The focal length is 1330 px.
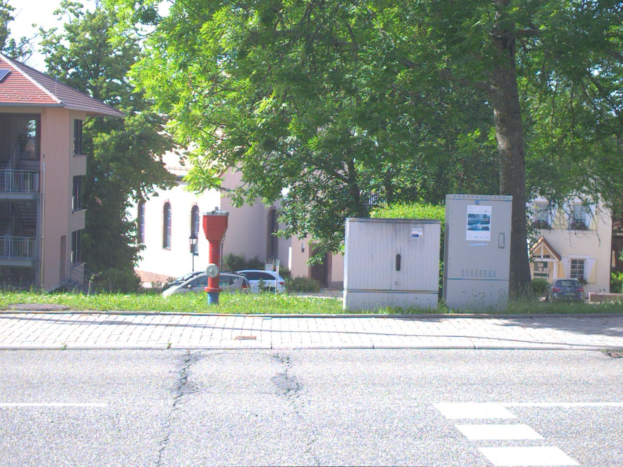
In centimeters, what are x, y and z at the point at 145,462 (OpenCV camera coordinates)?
(-98, 134, 788)

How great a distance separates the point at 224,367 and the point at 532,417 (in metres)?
3.41

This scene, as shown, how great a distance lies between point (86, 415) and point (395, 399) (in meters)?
2.41

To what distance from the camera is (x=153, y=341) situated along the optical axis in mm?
13557

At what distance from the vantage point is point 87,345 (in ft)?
43.5

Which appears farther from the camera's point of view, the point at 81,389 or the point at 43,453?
the point at 81,389

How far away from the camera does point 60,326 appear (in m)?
14.5

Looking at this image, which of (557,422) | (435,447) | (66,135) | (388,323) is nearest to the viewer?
(435,447)

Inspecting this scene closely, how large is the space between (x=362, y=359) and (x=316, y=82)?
4.28 m

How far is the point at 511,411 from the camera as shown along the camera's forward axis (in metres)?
9.75

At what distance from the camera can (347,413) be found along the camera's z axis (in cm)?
960

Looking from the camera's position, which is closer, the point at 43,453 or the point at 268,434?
the point at 43,453

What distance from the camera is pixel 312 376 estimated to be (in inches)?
447

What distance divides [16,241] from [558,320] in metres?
56.2

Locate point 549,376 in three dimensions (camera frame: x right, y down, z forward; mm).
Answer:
(2055, 1230, 11535)

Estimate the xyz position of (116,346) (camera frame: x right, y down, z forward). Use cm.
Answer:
(-194, 112, 1329)

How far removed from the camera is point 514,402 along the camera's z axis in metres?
10.2

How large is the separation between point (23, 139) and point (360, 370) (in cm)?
5907

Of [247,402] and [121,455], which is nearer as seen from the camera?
[121,455]

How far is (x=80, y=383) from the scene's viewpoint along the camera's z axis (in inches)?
431

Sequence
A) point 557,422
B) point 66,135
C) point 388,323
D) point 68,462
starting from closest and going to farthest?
point 68,462 < point 557,422 < point 388,323 < point 66,135

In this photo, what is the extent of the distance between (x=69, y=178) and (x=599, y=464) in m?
59.4

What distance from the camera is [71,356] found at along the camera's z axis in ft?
41.7
